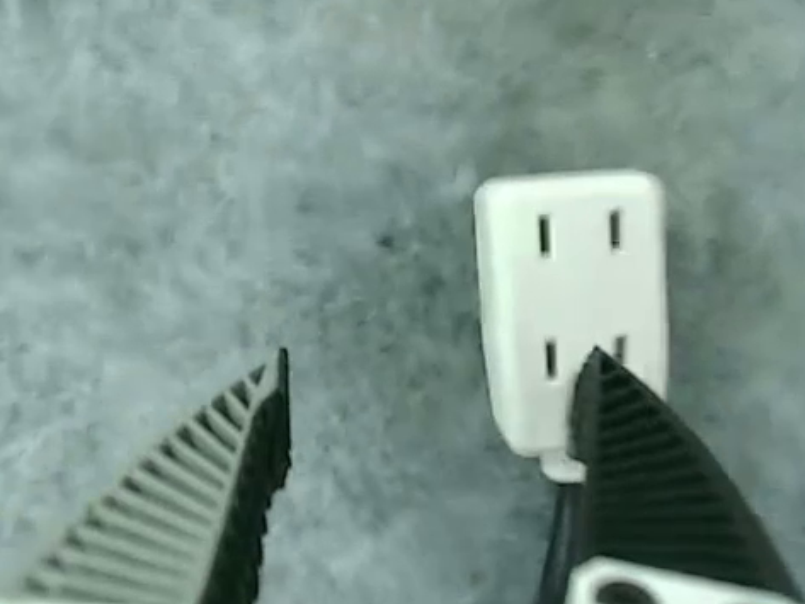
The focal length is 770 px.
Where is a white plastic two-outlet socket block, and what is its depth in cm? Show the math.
Position in the image: (569, 242)
Opposite edges: (481, 332), (666, 322)
Span in the image = √((666 - 481)² + (332 - 322)²) = 185 px
Real span ≈ 3.2 cm
Distance = focal length · real span / span in the image = 770 · 3.2 / 185 = 13.3 cm
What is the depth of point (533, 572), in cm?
15.3
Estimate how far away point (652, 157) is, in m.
0.155
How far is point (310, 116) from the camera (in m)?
0.153
